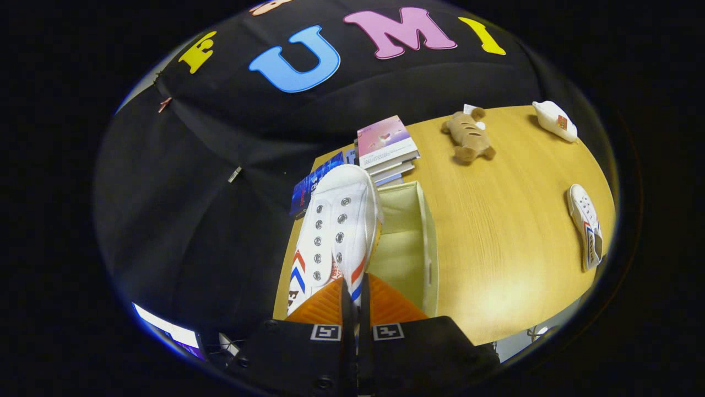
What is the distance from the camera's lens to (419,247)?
359mm

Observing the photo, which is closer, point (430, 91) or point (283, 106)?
point (430, 91)

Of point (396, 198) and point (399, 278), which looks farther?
point (399, 278)

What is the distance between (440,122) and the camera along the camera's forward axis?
585 mm

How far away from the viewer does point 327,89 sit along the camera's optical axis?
1.828 feet

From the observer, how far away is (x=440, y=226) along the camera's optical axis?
0.371m

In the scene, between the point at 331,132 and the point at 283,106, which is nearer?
the point at 283,106

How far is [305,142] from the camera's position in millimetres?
800

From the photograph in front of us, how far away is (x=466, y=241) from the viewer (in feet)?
1.044

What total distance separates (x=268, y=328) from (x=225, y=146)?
1.042 meters

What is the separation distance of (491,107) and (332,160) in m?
0.762

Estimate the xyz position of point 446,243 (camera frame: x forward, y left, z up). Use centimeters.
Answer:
(34.1, -18.6, -9.1)

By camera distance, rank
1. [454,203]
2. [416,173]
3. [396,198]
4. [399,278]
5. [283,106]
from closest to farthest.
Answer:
[396,198]
[399,278]
[454,203]
[416,173]
[283,106]

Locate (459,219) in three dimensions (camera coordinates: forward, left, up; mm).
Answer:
(357, -224, -35)

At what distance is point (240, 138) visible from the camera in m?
0.736

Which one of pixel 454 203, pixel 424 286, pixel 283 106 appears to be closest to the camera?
pixel 424 286

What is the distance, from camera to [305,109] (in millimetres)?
636

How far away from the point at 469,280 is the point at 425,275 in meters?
0.176

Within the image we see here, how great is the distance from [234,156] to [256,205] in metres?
0.350

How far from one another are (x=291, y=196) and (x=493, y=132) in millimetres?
1080

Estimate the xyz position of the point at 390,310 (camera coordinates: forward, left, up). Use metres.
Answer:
(0.089, -0.019, -0.071)

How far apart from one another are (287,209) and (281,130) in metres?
0.550

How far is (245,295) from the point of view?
67.6 cm
